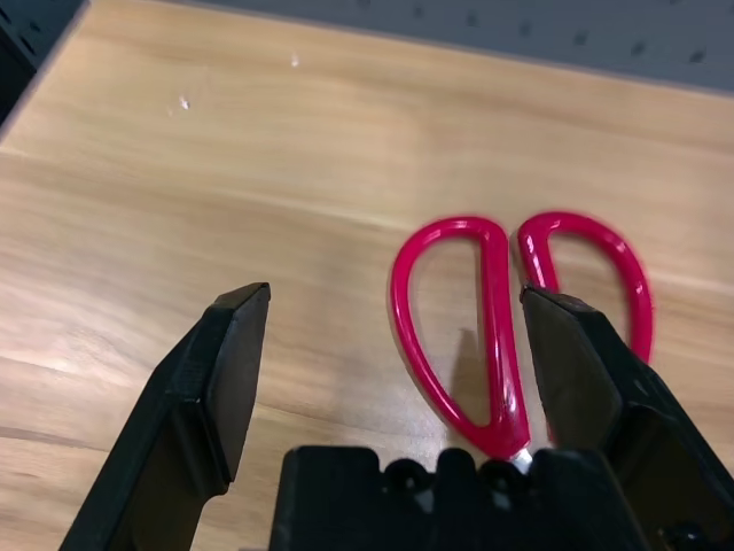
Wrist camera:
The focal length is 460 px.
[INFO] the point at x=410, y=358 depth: 144 millimeters
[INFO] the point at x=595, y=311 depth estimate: 95 millimeters
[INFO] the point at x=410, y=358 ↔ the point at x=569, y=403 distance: 58 millimeters
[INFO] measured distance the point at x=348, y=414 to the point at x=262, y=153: 108 millimeters
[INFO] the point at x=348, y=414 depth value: 141 millimeters
